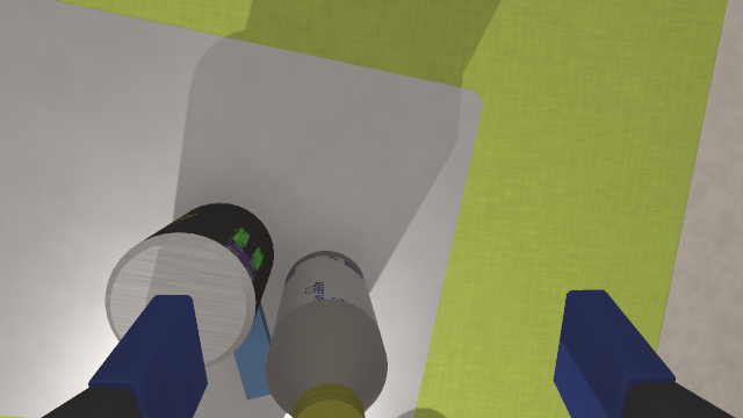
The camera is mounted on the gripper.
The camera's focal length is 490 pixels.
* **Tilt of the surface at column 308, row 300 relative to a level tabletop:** 90 deg
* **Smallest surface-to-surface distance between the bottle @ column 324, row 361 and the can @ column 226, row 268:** 1.2 cm
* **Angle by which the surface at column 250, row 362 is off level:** 0 deg
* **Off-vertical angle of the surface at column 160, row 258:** 90 deg
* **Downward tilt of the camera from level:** 79 deg
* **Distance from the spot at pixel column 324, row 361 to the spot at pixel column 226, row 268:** 7.0 cm
